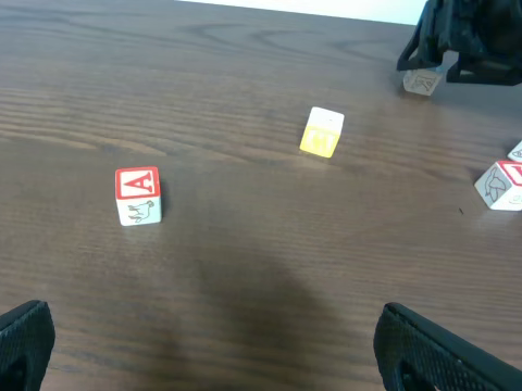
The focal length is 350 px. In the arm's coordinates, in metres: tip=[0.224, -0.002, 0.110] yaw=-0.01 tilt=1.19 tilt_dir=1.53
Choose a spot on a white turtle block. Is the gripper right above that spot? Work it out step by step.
White turtle block: at (420, 82)
Spot straight below the gripper: below the picture
Offset right in the picture ~ 0.248 m
Offset up in the picture ~ 0.330 m
Picture right, in the arm's axes = (cos(yaw), sin(yaw)) = (cos(-0.01), sin(-0.01)) = (1.000, -0.010)
Picture up, in the arm's axes = (-sin(yaw), cos(yaw)) = (0.010, 1.000)
Move = offset right * picture right + offset up * picture up = 0.248 * (1.000, -0.010) + 0.330 * (0.010, 1.000) = (0.251, 0.328) m
New position = tip + move = (0.224, -0.002) + (0.251, 0.328) = (0.475, 0.326) m
Length of the move = sqrt(0.251**2 + 0.328**2) = 0.413 m
Lined up (within 0.02 m)? 0.413 >= 0.02, so no
